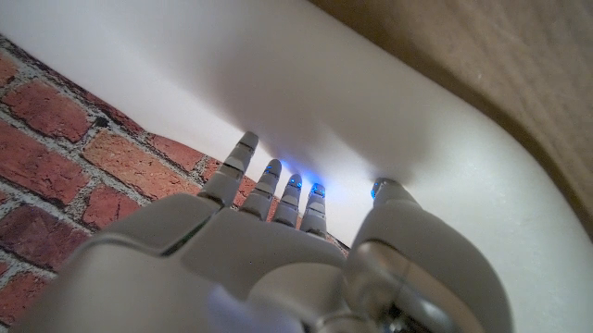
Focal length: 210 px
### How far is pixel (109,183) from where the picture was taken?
I'd estimate 326 mm.

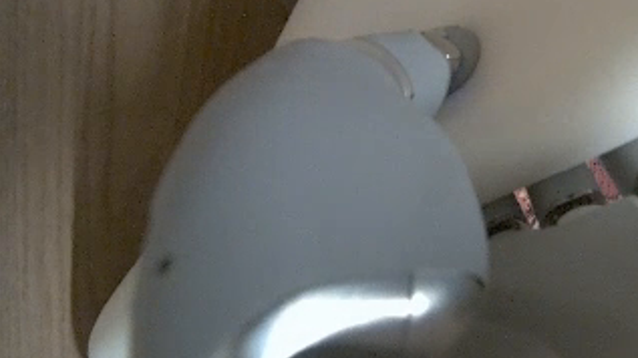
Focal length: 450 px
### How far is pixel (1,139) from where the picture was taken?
I'd estimate 193 mm.

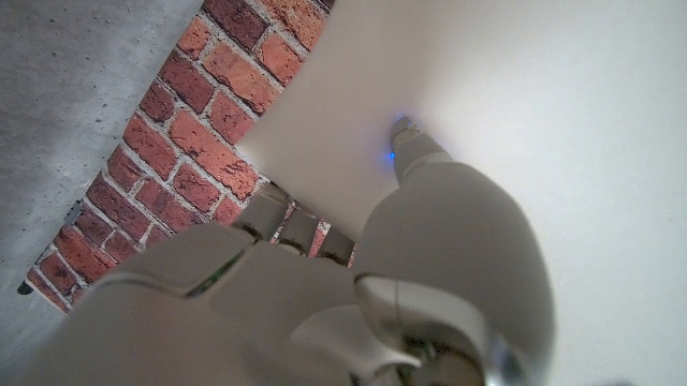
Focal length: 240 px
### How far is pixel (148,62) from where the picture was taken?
I'd estimate 492 mm.

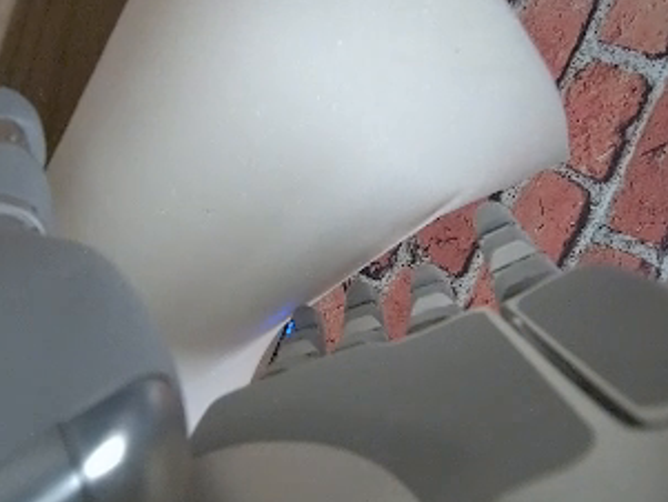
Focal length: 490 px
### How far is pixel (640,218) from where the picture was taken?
I'd estimate 466 mm.

